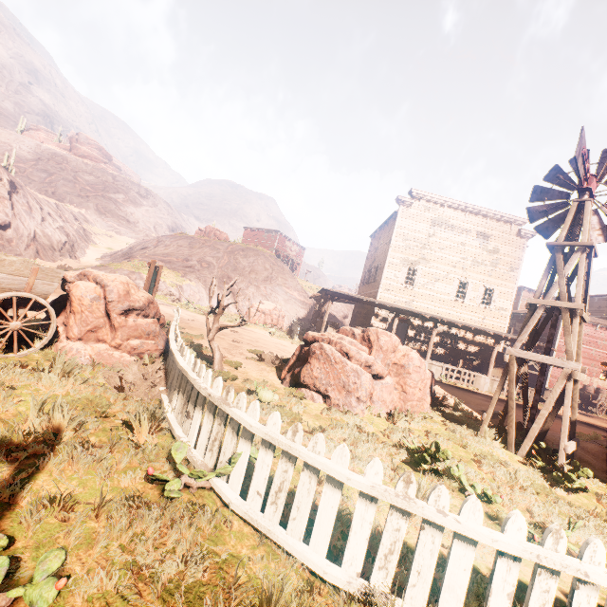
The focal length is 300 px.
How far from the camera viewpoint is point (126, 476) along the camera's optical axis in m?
2.93

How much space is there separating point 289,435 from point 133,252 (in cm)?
3746

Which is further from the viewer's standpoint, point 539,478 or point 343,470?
point 539,478

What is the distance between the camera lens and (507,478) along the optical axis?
16.8 feet

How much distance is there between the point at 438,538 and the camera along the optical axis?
2.21m

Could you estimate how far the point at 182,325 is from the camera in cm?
1392

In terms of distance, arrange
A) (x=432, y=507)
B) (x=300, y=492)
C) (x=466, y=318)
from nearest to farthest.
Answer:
(x=432, y=507), (x=300, y=492), (x=466, y=318)

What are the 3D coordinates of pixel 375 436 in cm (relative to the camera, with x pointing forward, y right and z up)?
(544, 128, -239)

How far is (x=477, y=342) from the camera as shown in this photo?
22734 mm

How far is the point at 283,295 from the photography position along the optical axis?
114 feet

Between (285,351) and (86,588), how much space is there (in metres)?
12.4

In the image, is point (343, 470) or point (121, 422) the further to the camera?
point (121, 422)

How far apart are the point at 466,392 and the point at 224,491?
54.8ft

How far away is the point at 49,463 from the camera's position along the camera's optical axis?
2.81 meters

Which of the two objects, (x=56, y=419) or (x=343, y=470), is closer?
(x=343, y=470)

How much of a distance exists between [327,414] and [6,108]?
102 m

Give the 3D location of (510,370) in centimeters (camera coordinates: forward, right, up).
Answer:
(772, 527, -170)

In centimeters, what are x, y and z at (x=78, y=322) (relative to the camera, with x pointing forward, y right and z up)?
(584, -433, -37)

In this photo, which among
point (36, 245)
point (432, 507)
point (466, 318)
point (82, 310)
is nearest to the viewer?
point (432, 507)

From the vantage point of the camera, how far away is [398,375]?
812 cm

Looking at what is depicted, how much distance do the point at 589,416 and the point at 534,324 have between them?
19.5m

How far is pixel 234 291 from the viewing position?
3141cm

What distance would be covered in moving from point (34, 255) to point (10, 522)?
3490cm
